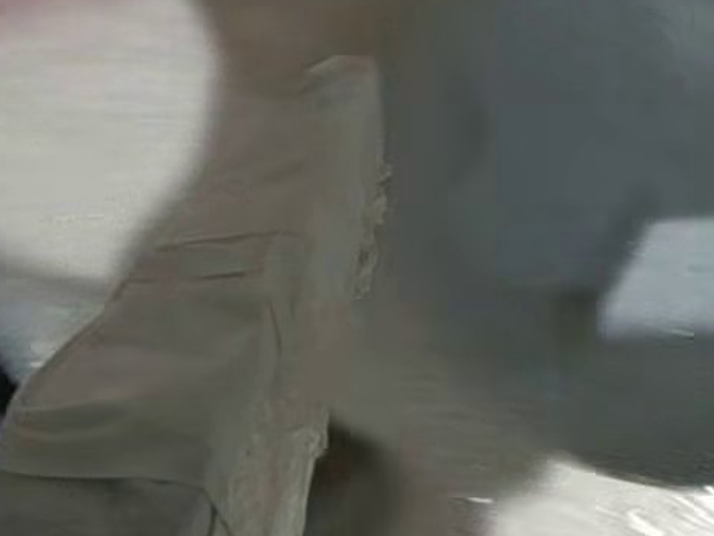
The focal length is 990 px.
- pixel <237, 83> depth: 228 millimeters
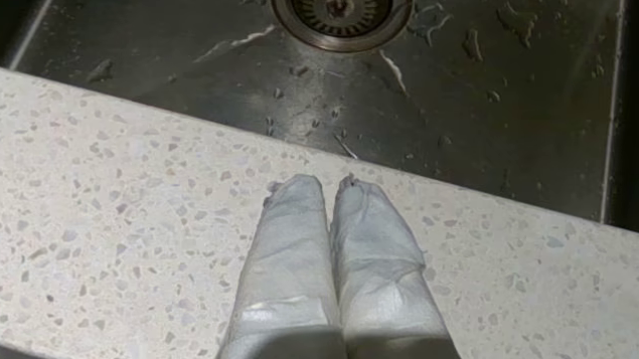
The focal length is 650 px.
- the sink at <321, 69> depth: 552 millimeters
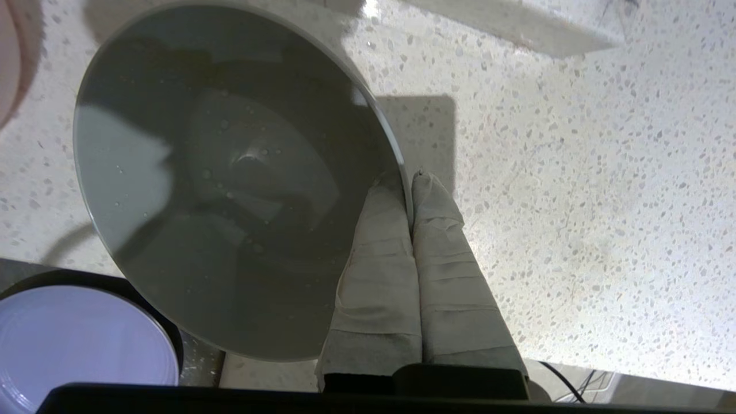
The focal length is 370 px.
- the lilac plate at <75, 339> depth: 404 millimeters
